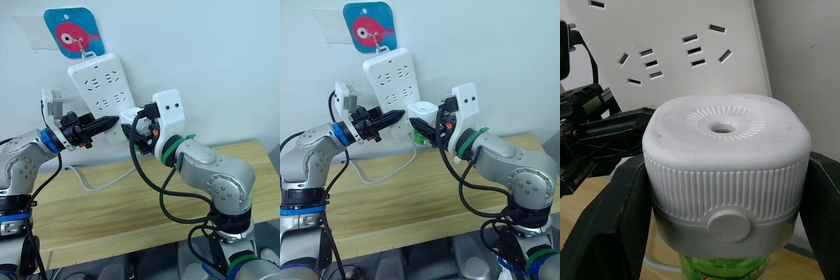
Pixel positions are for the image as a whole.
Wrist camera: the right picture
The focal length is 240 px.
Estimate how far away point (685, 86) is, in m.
0.118
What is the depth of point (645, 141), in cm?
7.5
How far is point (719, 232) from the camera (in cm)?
7.3
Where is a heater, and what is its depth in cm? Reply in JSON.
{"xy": [726, 163], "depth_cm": 6.5}
